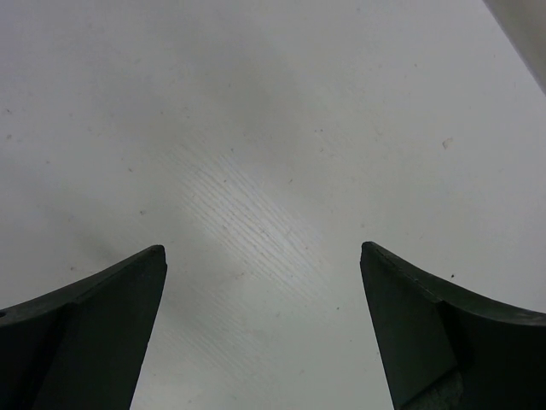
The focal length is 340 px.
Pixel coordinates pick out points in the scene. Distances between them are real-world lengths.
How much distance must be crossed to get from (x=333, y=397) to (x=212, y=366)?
0.405 ft

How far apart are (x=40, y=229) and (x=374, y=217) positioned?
28.8cm

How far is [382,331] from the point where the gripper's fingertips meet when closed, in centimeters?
5.8

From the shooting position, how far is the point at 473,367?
0.065 metres

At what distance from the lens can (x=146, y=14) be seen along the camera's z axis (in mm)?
274

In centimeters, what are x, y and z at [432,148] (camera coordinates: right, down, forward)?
(17.4, -6.5, 37.1)

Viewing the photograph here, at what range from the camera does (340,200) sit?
1.075ft

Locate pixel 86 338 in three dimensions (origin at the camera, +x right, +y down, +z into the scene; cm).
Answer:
(-4.9, 3.4, 8.7)

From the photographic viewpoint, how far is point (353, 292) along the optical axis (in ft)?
1.075

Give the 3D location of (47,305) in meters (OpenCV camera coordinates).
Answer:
(-0.057, 0.024, 0.083)

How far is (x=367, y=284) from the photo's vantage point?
0.139 m

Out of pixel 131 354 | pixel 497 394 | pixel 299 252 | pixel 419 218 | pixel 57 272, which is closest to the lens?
pixel 497 394

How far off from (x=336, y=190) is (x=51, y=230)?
240mm

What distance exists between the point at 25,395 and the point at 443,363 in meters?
0.089

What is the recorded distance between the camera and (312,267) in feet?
1.030

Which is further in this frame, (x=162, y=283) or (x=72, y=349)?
(x=162, y=283)

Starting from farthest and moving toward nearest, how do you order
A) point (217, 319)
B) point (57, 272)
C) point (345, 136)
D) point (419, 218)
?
point (419, 218) > point (345, 136) > point (217, 319) > point (57, 272)

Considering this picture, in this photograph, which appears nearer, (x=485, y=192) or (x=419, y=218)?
(x=419, y=218)

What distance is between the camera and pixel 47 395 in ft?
0.237

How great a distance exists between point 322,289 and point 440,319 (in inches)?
9.63

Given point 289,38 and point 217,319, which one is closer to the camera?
point 217,319

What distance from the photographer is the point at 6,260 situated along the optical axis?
23.4 centimetres

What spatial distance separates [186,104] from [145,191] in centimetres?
8.0

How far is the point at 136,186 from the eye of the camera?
0.871 feet

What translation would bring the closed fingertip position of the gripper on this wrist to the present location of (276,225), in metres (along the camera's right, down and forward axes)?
(0.007, -0.003, 0.155)

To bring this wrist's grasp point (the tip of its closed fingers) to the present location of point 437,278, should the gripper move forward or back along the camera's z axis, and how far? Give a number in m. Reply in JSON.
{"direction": "back", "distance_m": 0.049}

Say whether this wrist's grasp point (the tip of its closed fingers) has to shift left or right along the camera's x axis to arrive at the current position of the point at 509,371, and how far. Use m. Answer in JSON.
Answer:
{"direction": "right", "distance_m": 0.045}
